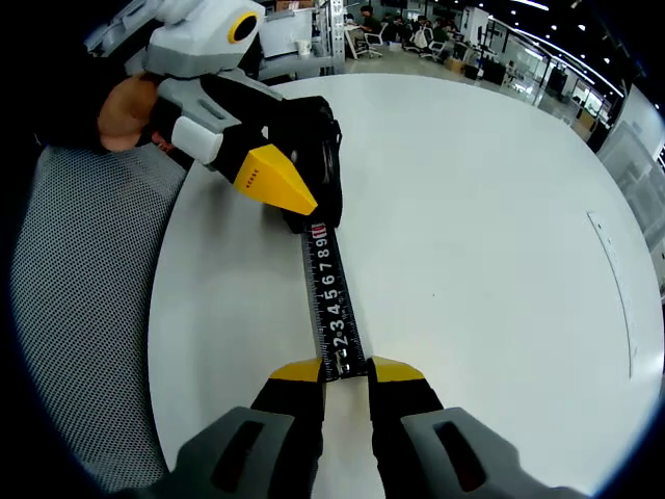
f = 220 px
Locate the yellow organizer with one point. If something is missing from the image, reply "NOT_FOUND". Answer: NOT_FOUND
What is the distance between the tape measure at pixel (314, 136) and the spot at pixel (386, 366), measured point to point? I need it in millimeters. Roughly is fine. If something is missing from the image, reply "NOT_FOUND". Answer: Roughly 133 mm
